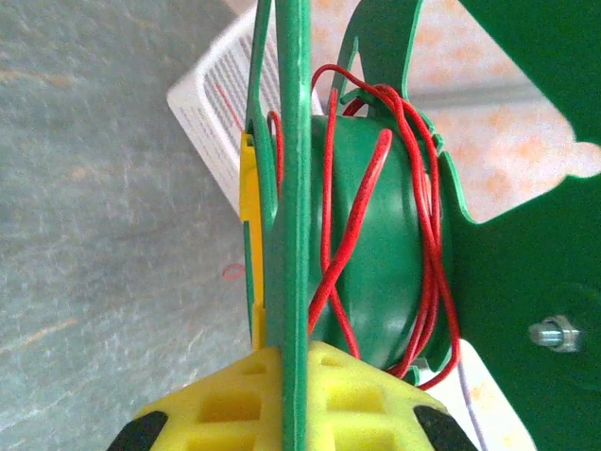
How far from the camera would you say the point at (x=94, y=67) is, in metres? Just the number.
0.427
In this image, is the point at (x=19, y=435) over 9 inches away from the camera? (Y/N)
Y
